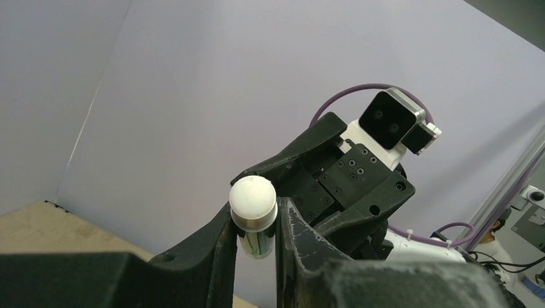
[request] What would you say the width of the white cap is (millimeters)? Roughly is fine. Spell it out.
[reply] Eighteen millimetres
[request] Looking at this photo, what's the depth of the white cap (millimeters)? Roughly is fine. Spell it out.
[reply] One hundred six millimetres
